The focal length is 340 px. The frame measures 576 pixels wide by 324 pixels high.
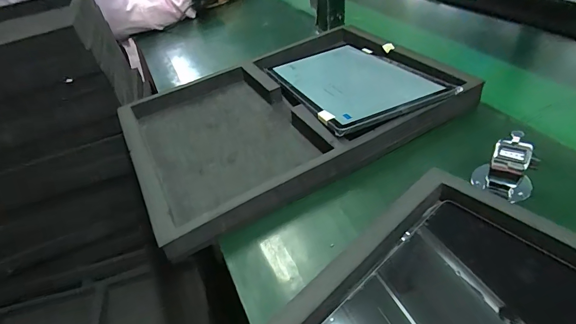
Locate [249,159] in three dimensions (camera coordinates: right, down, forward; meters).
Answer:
(-0.048, -0.003, 0.426)

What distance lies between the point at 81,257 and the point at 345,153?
2.098 ft

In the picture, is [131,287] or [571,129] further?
[571,129]

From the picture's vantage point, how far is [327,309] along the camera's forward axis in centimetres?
26.0

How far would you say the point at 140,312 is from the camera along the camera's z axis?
26.77 inches

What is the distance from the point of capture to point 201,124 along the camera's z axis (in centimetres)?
49.2

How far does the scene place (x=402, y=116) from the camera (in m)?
0.410

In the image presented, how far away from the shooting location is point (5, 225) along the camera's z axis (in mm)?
609

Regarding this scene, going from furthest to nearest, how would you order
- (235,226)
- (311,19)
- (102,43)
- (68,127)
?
(311,19) → (102,43) → (68,127) → (235,226)

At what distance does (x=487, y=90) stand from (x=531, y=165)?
79.0cm

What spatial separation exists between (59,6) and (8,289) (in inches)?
22.90

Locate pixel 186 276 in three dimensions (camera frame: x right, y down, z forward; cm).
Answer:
(-21.0, 23.8, 71.1)

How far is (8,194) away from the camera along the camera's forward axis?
580mm

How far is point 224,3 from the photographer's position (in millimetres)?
1048

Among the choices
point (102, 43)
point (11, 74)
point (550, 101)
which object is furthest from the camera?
point (550, 101)

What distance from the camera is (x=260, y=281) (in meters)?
0.315

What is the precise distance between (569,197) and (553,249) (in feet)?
0.557

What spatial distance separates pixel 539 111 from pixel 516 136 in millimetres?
846

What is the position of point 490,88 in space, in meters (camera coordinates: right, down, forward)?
(0.599, -0.219, 1.013)

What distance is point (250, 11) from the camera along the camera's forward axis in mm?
1087

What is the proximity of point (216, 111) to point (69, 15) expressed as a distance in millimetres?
390

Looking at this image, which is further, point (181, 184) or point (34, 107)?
point (34, 107)

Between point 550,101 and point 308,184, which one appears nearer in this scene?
point 308,184
